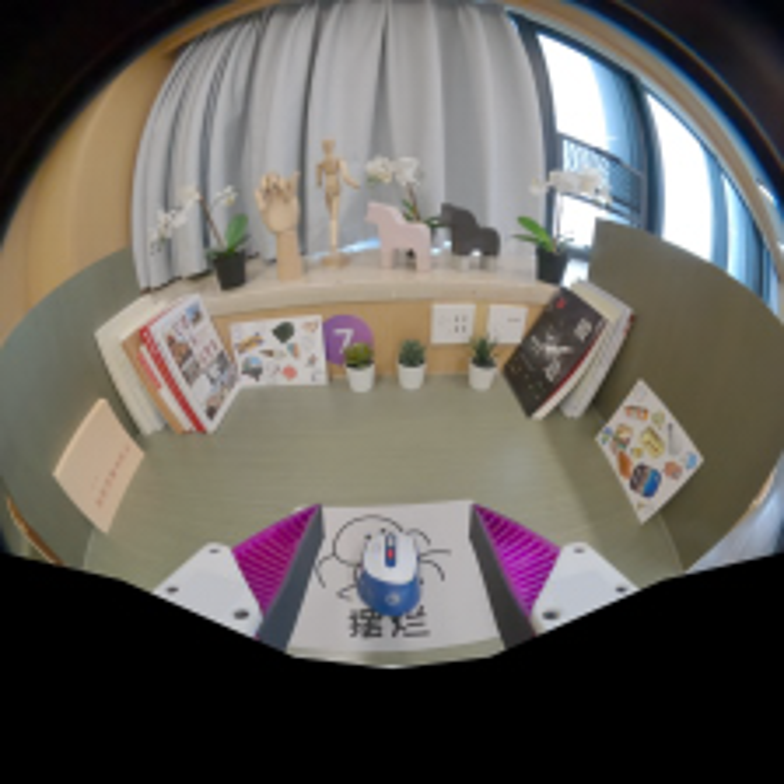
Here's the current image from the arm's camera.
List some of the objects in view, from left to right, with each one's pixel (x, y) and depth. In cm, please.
- red and white book: [183, 344]; 47.1 cm
- white potted orchid: [225, 253]; 56.1 cm
- white paper with drawing: [267, 351]; 61.9 cm
- wooden mannequin figure: [278, 204]; 50.7 cm
- wooden mannequin figure: [330, 169]; 55.5 cm
- small potted succulent: [358, 358]; 60.9 cm
- blue and white computer mouse: [390, 568]; 29.2 cm
- pink horse figurine: [397, 232]; 58.2 cm
- white potted orchid: [407, 173]; 57.0 cm
- small potted succulent: [411, 351]; 60.7 cm
- white paper with drawing: [456, 610]; 27.9 cm
- black horse figurine: [467, 236]; 58.5 cm
- small potted succulent: [484, 351]; 59.8 cm
- white potted orchid: [551, 250]; 55.9 cm
- black book: [561, 344]; 51.8 cm

